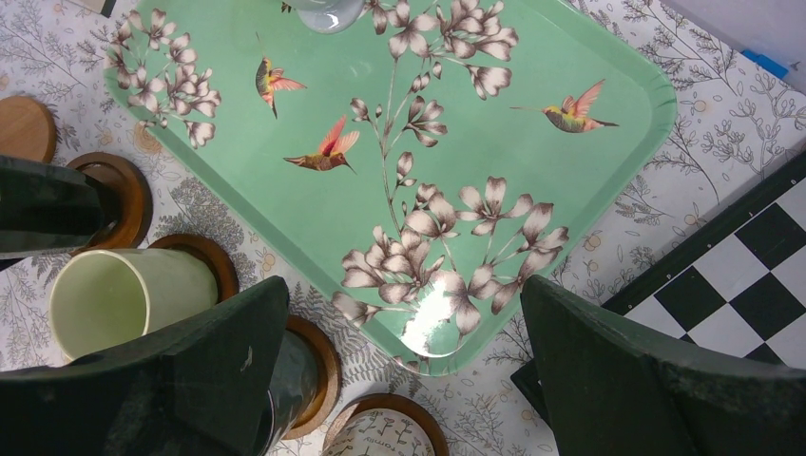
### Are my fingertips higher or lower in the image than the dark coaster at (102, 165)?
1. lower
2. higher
1

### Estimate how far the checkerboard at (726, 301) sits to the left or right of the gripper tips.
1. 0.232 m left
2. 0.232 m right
2

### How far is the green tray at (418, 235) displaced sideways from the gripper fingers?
0.011 m right

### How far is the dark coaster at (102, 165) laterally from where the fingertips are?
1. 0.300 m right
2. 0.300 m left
2

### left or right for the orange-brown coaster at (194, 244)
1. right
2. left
2

